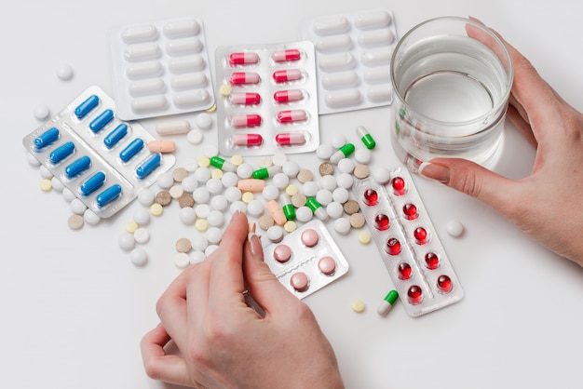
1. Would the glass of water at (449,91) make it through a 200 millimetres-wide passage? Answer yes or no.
Yes.
